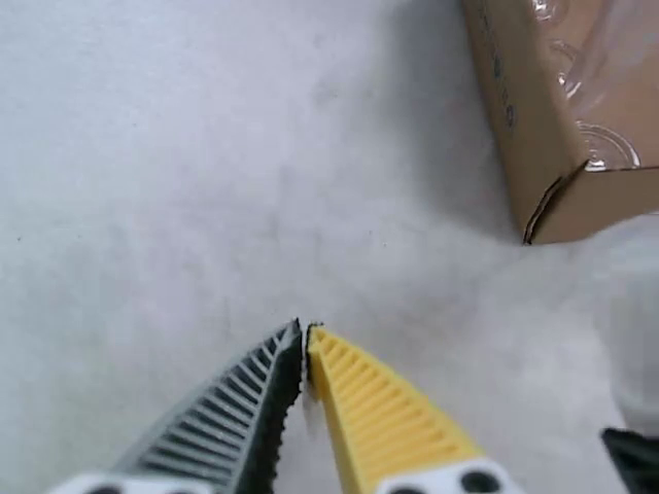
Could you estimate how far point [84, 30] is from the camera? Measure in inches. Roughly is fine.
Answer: I'd say 9 in.
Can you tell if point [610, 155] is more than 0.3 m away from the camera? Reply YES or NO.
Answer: NO
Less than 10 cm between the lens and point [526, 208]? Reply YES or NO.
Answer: NO
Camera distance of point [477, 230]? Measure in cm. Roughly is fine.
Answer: Depth: 18 cm.
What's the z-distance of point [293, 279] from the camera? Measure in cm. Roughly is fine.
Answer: Roughly 17 cm.
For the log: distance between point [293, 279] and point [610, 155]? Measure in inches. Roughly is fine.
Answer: I'd say 5 in.
